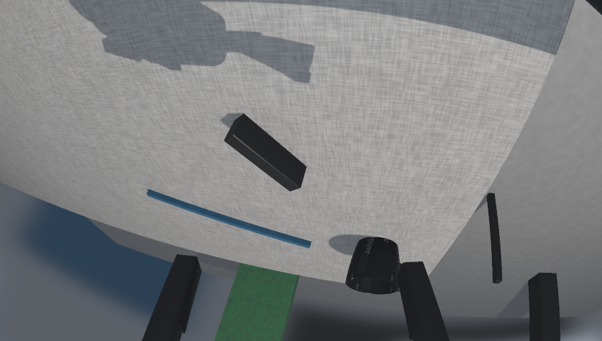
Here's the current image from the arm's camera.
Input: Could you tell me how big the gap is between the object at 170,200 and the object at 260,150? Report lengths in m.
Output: 0.175 meters.
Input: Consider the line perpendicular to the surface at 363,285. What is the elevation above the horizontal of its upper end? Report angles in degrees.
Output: 3°.
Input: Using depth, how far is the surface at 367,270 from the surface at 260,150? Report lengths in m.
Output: 0.218 meters.
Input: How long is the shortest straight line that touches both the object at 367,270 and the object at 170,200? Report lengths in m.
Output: 0.071 meters.
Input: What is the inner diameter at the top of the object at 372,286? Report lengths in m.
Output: 0.073 meters.
